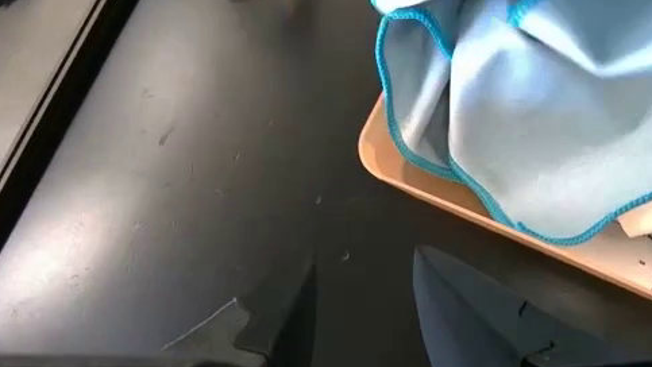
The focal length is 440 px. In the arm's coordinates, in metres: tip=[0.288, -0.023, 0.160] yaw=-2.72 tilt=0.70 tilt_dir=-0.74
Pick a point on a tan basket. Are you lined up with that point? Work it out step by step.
Tan basket: pixel (431, 184)
Spot straight below the gripper: (431, 292)
Gap right in the image ≈ 0.009 m
Gap up in the image ≈ 0.047 m
Image right, in the arm's axes = (cos(yaw), sin(yaw)) = (cos(-2.72), sin(-2.72)) = (-0.912, -0.409)
Image up, in the arm's axes = (-sin(yaw), cos(yaw)) = (0.409, -0.912)
Move = gap right × image right + gap up × image up = 0.009 × (-0.912, -0.409) + 0.047 × (0.409, -0.912) = (0.011, -0.047) m
Target = tip + move = (0.288, -0.023) + (0.011, -0.047) = (0.299, -0.070) m
Distance to move = √(0.011² + (-0.047)²) = 0.048 m
Lined up (within 0.02 m)? 0.048 ≥ 0.02, so no
